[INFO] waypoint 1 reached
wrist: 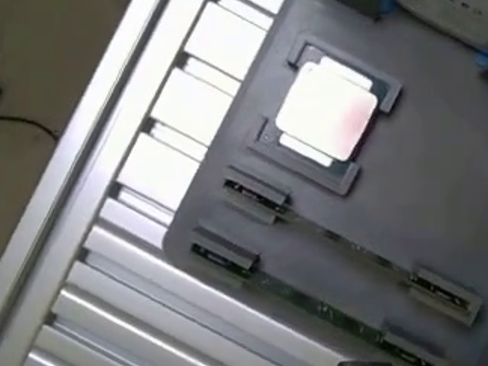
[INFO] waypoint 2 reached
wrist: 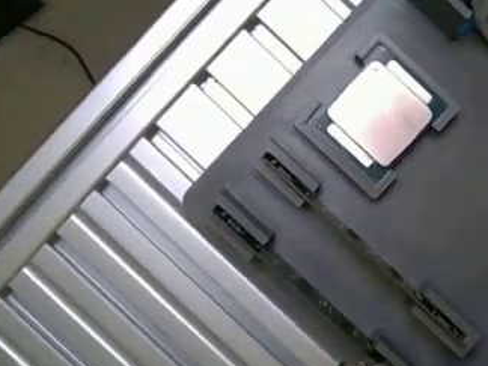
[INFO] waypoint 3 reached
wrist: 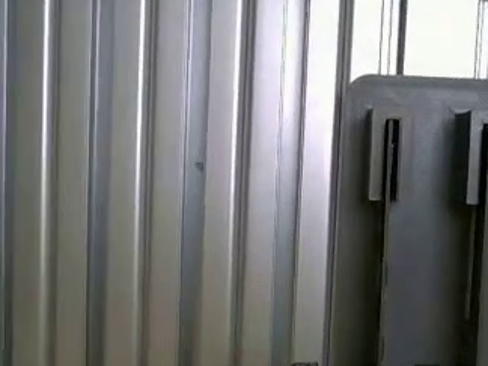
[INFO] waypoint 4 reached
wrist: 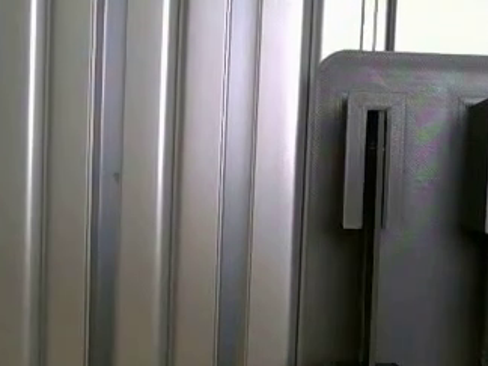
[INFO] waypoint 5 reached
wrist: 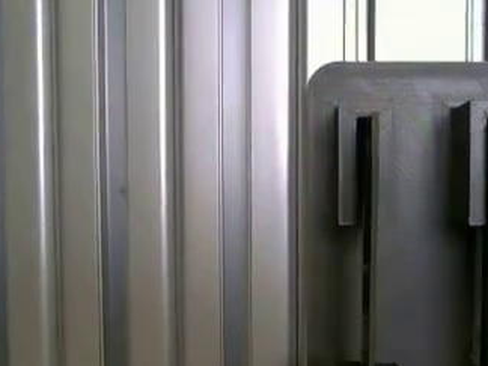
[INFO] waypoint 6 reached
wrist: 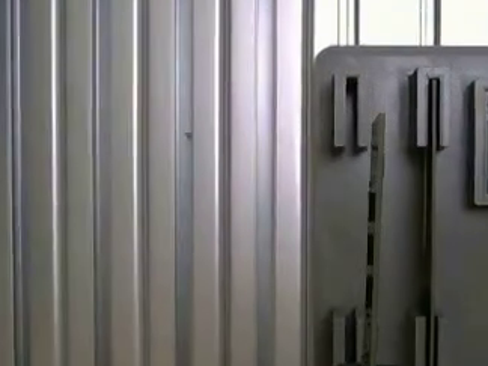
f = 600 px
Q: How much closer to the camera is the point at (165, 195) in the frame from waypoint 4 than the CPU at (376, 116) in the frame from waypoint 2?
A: 10.6 centimeters
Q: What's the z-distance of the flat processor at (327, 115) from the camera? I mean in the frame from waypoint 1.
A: roughly 29.6 centimeters
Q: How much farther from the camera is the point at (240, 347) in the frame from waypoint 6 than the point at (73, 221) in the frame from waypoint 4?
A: 10.0 centimeters
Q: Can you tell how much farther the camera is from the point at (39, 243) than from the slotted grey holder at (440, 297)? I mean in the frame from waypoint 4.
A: roughly 2.5 centimeters
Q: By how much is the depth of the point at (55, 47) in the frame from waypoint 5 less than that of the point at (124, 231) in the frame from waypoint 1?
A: 13.1 centimeters
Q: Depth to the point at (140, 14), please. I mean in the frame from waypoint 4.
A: roughly 18.6 centimeters
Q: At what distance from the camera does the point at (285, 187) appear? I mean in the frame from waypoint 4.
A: roughly 18.0 centimeters
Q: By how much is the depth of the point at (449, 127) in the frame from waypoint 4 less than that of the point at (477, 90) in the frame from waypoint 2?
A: 13.2 centimeters
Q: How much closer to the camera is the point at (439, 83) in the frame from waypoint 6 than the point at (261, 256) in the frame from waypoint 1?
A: 6.2 centimeters
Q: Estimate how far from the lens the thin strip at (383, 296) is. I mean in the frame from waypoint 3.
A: roughly 22.9 centimeters
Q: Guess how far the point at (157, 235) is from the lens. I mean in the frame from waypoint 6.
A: roughly 29.6 centimeters
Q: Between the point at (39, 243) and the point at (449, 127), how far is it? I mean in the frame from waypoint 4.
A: roughly 12.9 centimeters
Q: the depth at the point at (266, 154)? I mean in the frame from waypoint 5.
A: roughly 19.4 centimeters
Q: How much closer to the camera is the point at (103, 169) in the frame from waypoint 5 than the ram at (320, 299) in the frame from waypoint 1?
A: 10.8 centimeters
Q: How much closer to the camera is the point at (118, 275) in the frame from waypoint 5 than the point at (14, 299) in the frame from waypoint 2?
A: 14.3 centimeters
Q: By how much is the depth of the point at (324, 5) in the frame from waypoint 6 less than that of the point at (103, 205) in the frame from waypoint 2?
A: 4.7 centimeters
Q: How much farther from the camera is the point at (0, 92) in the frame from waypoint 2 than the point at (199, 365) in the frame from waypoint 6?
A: 96.6 centimeters
